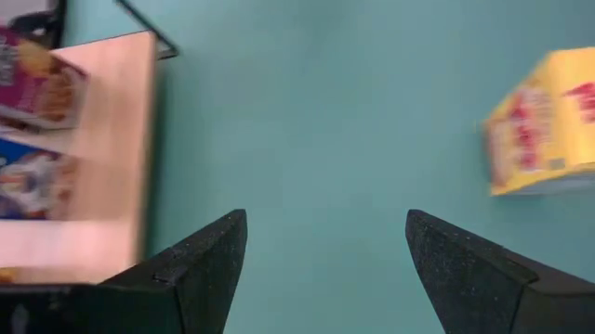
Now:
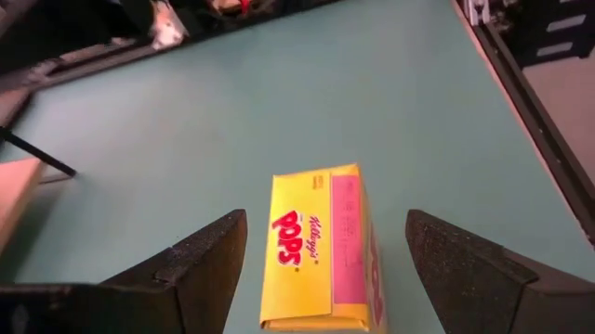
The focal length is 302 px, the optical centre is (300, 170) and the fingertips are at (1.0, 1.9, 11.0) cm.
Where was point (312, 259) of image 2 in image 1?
out of view
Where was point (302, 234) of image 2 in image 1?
out of view
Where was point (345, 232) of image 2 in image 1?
out of view
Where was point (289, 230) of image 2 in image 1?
[592, 96]
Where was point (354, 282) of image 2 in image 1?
out of view
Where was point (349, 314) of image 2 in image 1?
out of view
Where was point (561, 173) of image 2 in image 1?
out of view
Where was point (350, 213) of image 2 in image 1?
out of view
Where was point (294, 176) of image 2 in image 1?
[582, 50]
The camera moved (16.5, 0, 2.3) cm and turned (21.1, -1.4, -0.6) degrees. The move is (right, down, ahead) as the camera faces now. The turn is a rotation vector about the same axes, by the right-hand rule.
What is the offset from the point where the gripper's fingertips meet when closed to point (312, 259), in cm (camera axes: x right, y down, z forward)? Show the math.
In image 1: out of view, so can't triangulate
Depth by eye ≈ 12.1 cm
Right of the camera = (x - centre x) * depth / focal length = (312 - 300) * 12.1 / 302 = 0.5 cm
Down from the camera = (y - centre y) * depth / focal length = (259 - 170) * 12.1 / 302 = 3.6 cm
From the fingertips = (right, down, depth) - fingertips = (0.5, 3.6, 12.1) - (1.0, 1.9, 11.0) = (-0.5, 1.7, 1.1) cm
Would the fingertips close on that exact spot? no
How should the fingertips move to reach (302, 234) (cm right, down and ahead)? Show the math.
In image 1: out of view, so can't triangulate
Depth by eye ≈ 12.8 cm
Right of the camera = (x - centre x) * depth / focal length = (302 - 300) * 12.8 / 302 = 0.1 cm
Down from the camera = (y - centre y) * depth / focal length = (234 - 170) * 12.8 / 302 = 2.7 cm
From the fingertips = (right, down, depth) - fingertips = (0.1, 2.7, 12.8) - (1.0, 1.9, 11.0) = (-0.9, 0.8, 1.8) cm
Would the fingertips close on that exact spot? maybe
